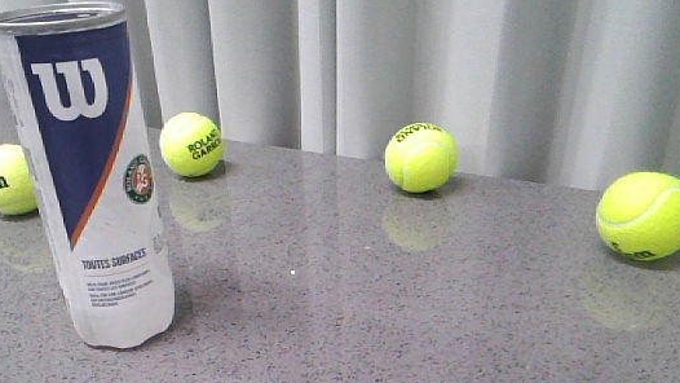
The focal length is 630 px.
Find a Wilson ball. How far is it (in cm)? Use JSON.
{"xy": [190, 141], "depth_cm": 67.4}
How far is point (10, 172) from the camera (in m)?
0.602
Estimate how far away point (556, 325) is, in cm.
43.4
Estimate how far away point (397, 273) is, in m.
0.504
